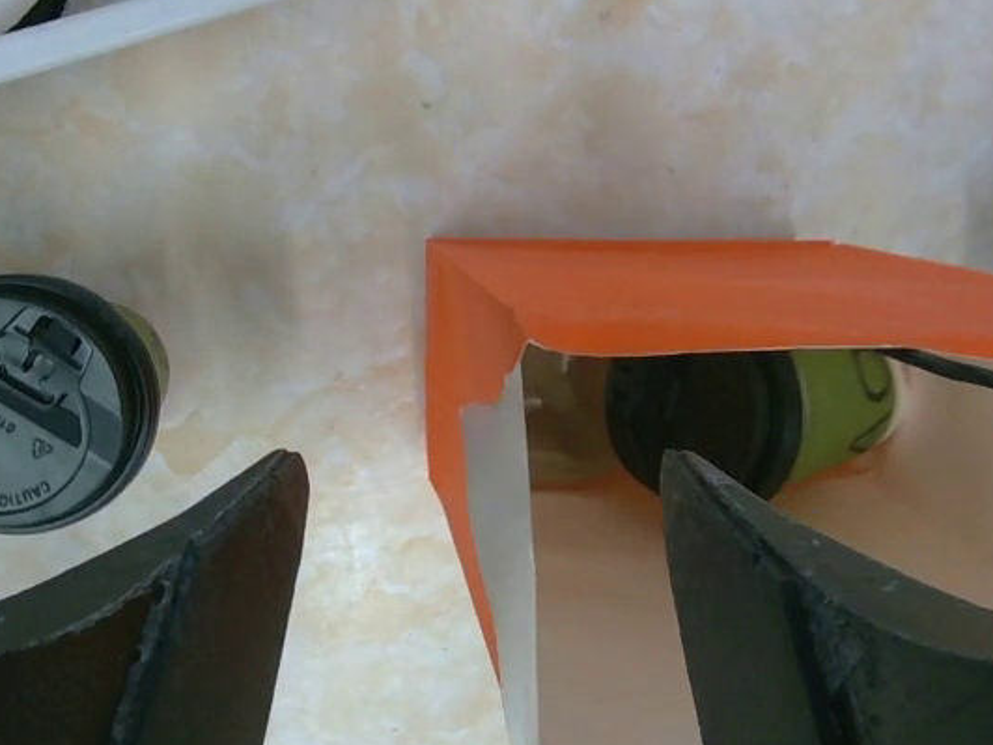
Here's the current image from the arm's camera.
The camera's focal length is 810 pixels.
Is a small rightward camera yaw a good way to centre the green cup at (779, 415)? -> Yes
Would the black lid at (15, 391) survive a crop that discards everything to the right of the gripper? -> Yes
Which side of the photo is the green cup not on, left or right? -> Left
If the black lid were slid sideways to the farther side edge of the photo, which edge would it reach, right or left? -> Right
